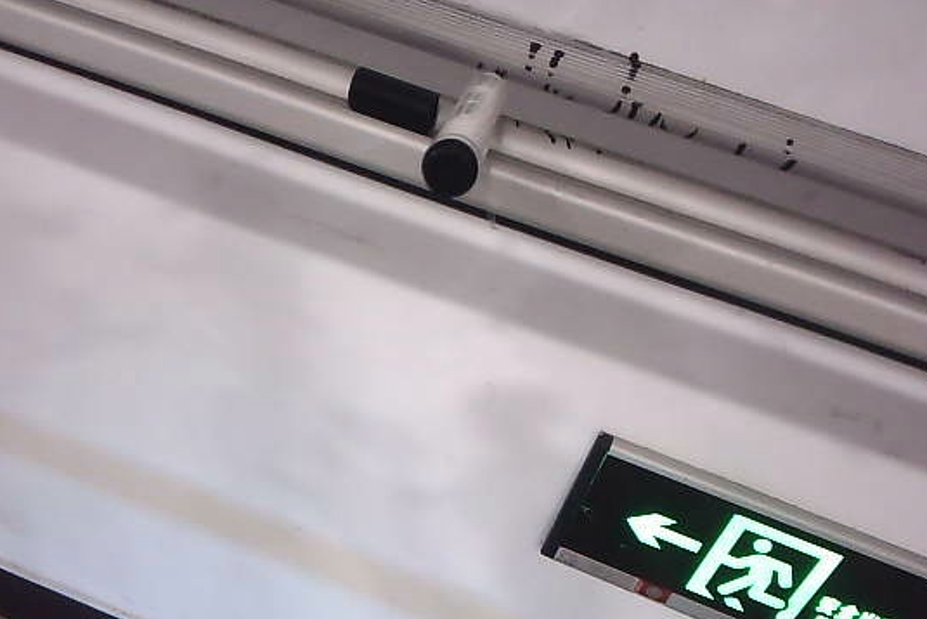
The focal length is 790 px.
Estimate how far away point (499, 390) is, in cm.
57.4
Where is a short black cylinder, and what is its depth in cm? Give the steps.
Position in the image: (392, 99)
Opposite edges: (349, 86), (438, 116)
Size in pixels = sqrt((438 - 349)^2 + (116 - 86)^2) = 94 px
Physical size: about 3.4 cm
Depth = focal length * physical size / size in pixels = 790 * 3.4 / 94 = 28.6 cm
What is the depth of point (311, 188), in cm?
51.9
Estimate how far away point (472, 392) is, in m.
0.582
